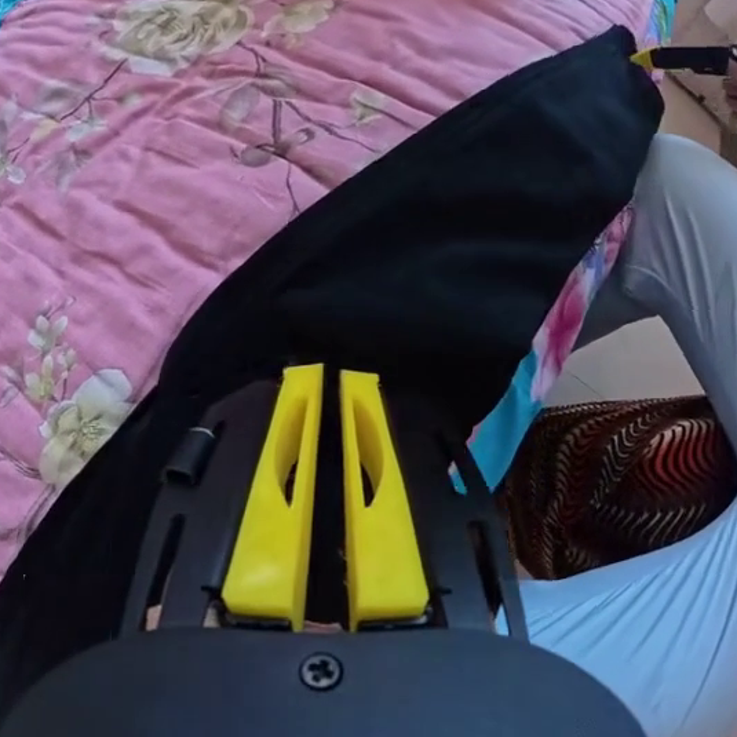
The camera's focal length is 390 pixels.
Query: the depth at the spot at <42, 504> in m? Answer in a sentence.
Result: In camera coordinates, the spot at <42, 504> has a depth of 0.206 meters.
Query: What's the straight distance from the spot at <48, 383> over to the spot at <25, 252> in m? Answer in a sentence.
Result: Going straight from the spot at <48, 383> to the spot at <25, 252> covers 0.123 meters.
Query: If you stretched a string from the spot at <59, 496> straight to the spot at <138, 357>, how long would it be in m? Answer in a sentence.
Result: The straight-line distance between the spot at <59, 496> and the spot at <138, 357> is 0.115 meters.
Query: Please determine how far apart the spot at <46, 178> and the spot at <42, 504> are. Measure in m. Answer in a sentence.
Result: The real-world distance between the spot at <46, 178> and the spot at <42, 504> is approximately 0.277 meters.
Query: Depth estimate for the spot at <48, 383>, please. Measure in m. Answer in a sentence.
Result: From where the picture was taken, the spot at <48, 383> is about 0.217 meters away.
Query: Would the spot at <59, 496> be more than 0.09 meters from the camera in this shot?
Result: Yep
Query: The spot at <25, 252> closer than 0.54 meters to the lens?
Result: Yep
Query: the spot at <138, 357> further than 0.1 meters from cam
Result: Yep
